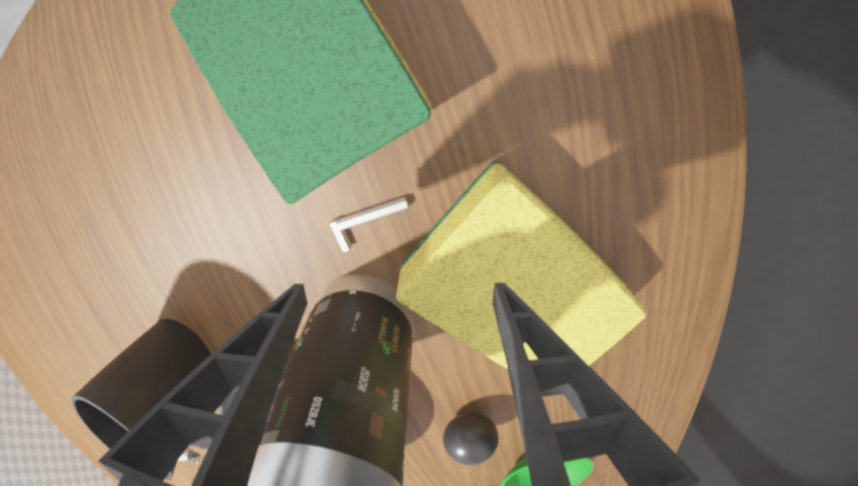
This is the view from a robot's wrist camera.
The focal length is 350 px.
left-right and up-down from the gripper's centerline to the sponge at pixel (x=519, y=257): right 4.9 cm / up 0.1 cm
left-right and up-down from the gripper's centerline to the bottle at pixel (x=342, y=393): left 2.0 cm / down 2.7 cm
left-right and up-down from the gripper's centerline to the point at (x=642, y=18): right 11.5 cm / up 11.2 cm
left-right and up-down from the gripper's centerline to the ball at pixel (x=470, y=438): right 3.9 cm / down 13.4 cm
left-right and up-down from the gripper's centerline to the hex key at pixel (x=364, y=218): left 1.9 cm / up 0.7 cm
left-right and up-down from the gripper's centerline to the cup at pixel (x=139, y=380): left 16.0 cm / down 6.7 cm
